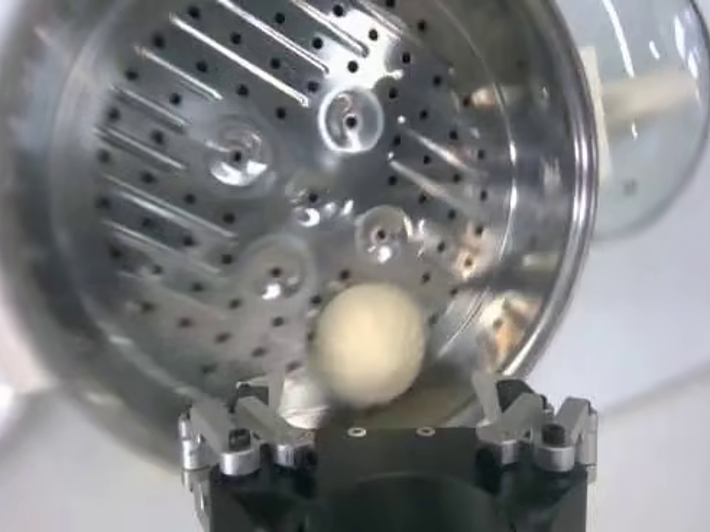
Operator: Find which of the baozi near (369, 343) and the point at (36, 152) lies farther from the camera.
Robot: Looking at the baozi near (369, 343) and the point at (36, 152), the one further back is the baozi near (369, 343).
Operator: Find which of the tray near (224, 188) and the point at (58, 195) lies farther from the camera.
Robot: Looking at the tray near (224, 188) and the point at (58, 195), the one further back is the tray near (224, 188).
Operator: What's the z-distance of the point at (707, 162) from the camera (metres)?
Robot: The depth of the point at (707, 162) is 0.560 metres.
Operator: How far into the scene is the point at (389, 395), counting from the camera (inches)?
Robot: From where the picture was taken, the point at (389, 395) is about 11.2 inches away.
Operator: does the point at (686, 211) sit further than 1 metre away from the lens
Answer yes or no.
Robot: No
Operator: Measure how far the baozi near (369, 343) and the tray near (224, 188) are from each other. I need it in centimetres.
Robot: The baozi near (369, 343) and the tray near (224, 188) sit about 12.3 centimetres from each other.
